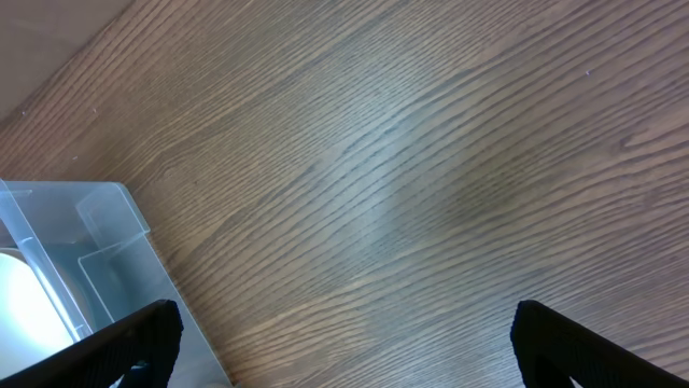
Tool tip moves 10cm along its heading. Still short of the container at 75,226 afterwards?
yes

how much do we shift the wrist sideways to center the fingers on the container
left by 27.5cm

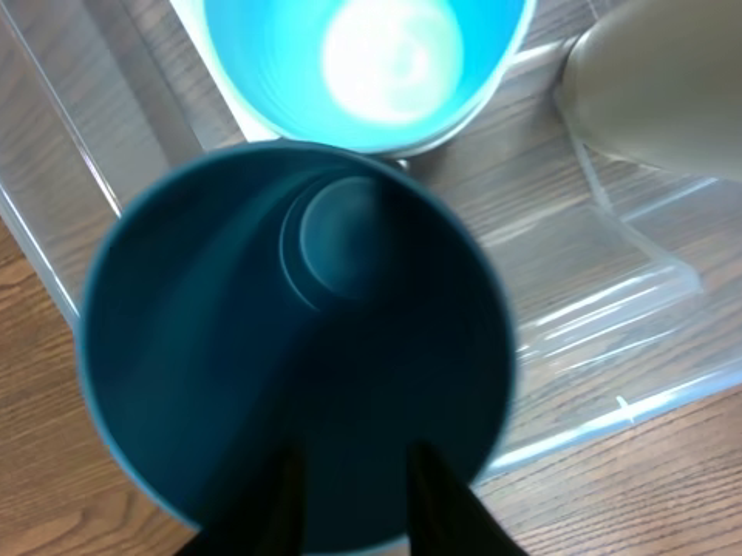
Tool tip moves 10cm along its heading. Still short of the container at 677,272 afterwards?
yes

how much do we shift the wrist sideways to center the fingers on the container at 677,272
right by 16.5cm

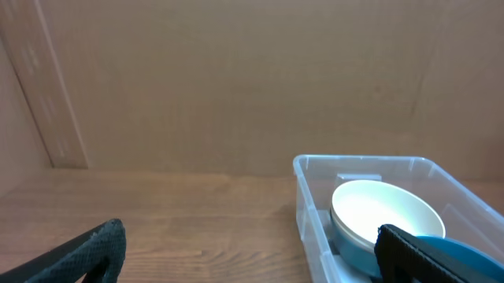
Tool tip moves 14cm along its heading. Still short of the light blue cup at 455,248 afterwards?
no

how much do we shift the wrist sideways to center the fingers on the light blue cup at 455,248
right by 17.9cm

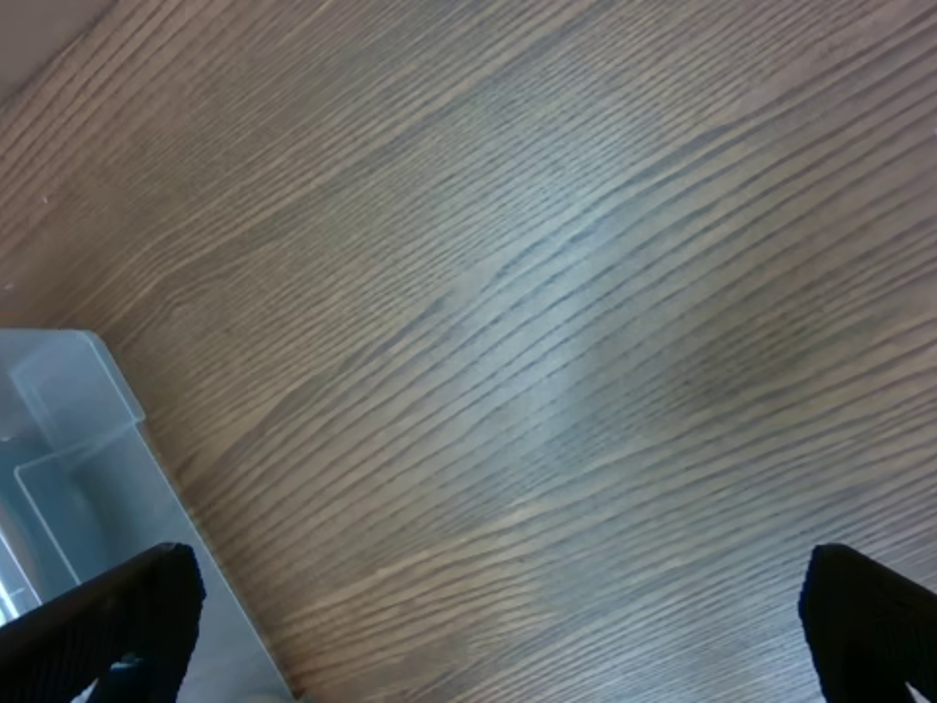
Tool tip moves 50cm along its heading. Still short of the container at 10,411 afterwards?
no

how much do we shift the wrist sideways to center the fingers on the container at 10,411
left by 27.3cm

